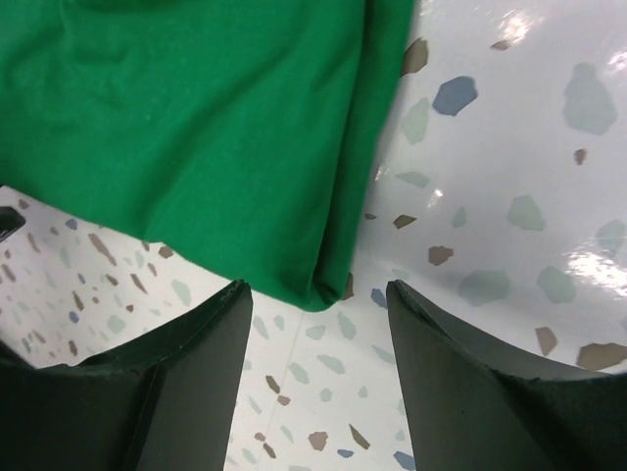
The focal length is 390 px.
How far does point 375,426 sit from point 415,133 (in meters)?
0.162

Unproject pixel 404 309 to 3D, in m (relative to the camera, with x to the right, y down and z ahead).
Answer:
(0.026, 0.021, 0.121)

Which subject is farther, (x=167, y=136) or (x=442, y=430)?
(x=167, y=136)

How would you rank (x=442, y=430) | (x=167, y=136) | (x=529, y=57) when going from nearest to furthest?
(x=442, y=430) → (x=529, y=57) → (x=167, y=136)

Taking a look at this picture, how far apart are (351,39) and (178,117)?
8.9 cm

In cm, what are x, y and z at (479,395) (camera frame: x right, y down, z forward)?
(2.6, 2.6, 6.4)

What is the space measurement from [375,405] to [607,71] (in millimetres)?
181

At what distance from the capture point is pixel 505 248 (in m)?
0.149

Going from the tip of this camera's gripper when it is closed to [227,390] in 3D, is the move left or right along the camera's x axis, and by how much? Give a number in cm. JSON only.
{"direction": "left", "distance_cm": 2.6}

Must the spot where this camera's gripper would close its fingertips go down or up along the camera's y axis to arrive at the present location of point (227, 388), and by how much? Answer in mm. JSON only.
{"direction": "down", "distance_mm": 25}

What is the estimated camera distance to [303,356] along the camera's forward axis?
0.224m

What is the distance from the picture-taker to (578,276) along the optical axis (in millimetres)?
141

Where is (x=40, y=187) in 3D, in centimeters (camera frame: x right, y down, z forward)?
(-17.3, -3.3, 23.4)

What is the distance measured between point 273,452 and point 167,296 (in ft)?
0.443

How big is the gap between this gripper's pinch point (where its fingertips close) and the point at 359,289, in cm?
4.4

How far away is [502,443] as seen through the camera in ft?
0.199

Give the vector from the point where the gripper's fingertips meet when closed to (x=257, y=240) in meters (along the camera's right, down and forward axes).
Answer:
(-0.027, -0.018, 0.021)

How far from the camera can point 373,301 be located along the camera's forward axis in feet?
0.612

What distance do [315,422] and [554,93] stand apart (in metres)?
0.214

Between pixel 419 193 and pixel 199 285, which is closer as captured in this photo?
pixel 419 193

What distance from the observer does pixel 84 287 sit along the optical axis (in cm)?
31.4

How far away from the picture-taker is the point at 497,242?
15.0 centimetres

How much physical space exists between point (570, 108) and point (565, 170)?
0.066 ft

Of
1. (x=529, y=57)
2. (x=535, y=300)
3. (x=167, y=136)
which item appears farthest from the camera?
(x=167, y=136)

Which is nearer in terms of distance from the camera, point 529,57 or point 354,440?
point 529,57

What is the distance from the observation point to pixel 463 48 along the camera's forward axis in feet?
0.430

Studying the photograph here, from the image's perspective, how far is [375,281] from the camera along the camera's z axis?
18.2 cm
